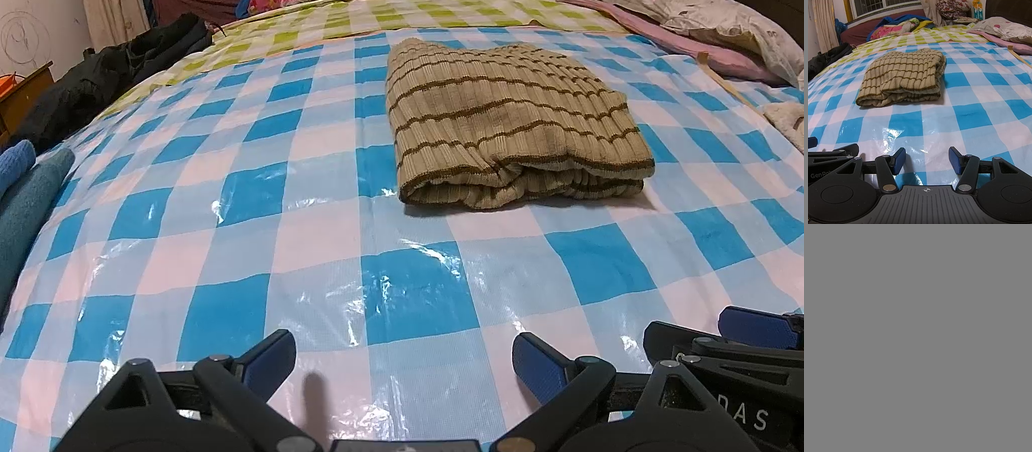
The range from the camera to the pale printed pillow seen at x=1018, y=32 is 16in.
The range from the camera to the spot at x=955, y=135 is 7in.
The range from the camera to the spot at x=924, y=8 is 65in.
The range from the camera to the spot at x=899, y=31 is 59in.
